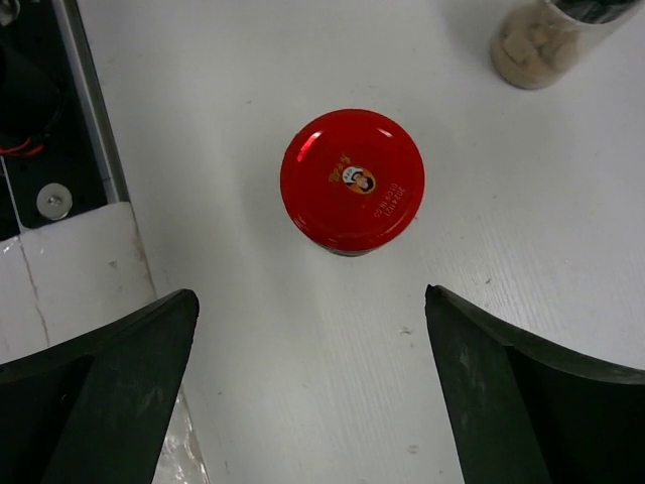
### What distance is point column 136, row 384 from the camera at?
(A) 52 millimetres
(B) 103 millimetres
B

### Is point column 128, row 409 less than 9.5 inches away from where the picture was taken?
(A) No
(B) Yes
B

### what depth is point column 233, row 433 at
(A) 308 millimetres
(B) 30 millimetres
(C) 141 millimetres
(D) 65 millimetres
A

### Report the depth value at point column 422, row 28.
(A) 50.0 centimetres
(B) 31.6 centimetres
B

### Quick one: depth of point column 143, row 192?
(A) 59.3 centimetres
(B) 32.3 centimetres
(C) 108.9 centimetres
B

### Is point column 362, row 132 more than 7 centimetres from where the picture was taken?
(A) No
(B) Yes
B

